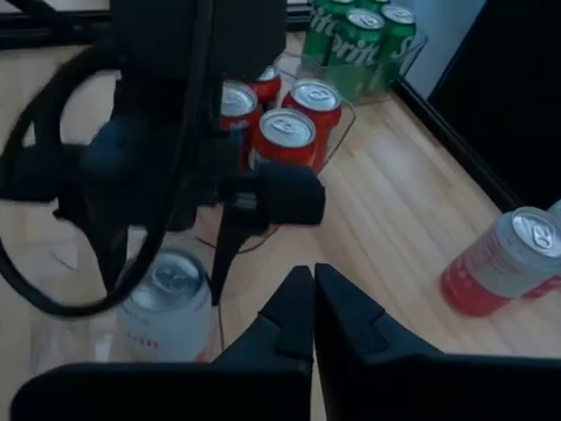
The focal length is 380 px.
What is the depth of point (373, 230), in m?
0.46
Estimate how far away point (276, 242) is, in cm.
43.3
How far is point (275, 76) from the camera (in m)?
0.42
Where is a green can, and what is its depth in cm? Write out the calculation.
Position in the image: (355, 46)
Edge pixels: (332, 47), (377, 60)
Span in the image = √((377 − 332)² + (60 − 47)²) = 47 px
Actual span ≈ 6.9 cm
Distance = focal length × actual span / span in the image = 380 × 6.9 / 47 = 55.8 cm
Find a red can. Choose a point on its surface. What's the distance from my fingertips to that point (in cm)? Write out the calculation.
Where the fingertips would meet: pixel (303, 276), depth ≈ 10.9 cm
Red can: pixel (283, 140), depth ≈ 35.0 cm
Forward = object depth − fingertip depth = 35.0 − 10.9 = 24.1 cm
Right of the fingertips ≈ 0.5 cm
Down from the fingertips ≈ -8.3 cm
Distance = √(forward² + right² + down²) = √(24.1² + 0.5² + (-8.3)²) = 25.5 cm
